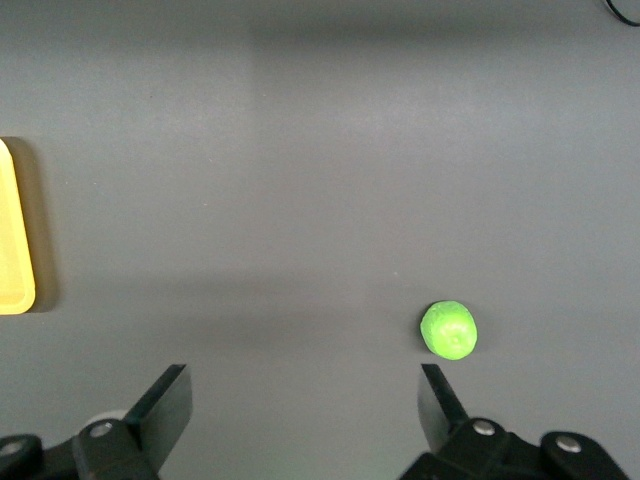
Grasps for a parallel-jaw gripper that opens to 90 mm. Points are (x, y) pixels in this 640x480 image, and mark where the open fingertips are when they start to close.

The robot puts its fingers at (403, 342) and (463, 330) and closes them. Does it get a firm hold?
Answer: No

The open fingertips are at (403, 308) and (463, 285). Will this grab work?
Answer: No

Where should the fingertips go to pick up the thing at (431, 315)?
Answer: [[420, 346], [476, 312]]

